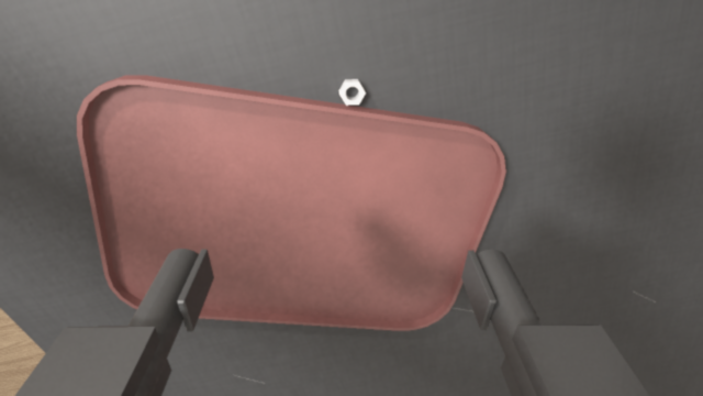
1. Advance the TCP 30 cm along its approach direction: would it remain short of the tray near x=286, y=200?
no
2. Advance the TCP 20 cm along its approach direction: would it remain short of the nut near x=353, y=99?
no
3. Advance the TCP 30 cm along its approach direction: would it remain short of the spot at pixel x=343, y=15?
no
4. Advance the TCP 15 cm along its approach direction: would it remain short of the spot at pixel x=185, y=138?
no
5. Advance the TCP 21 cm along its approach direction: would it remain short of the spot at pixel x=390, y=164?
no
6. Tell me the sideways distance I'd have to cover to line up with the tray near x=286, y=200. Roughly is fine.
4 cm to the left
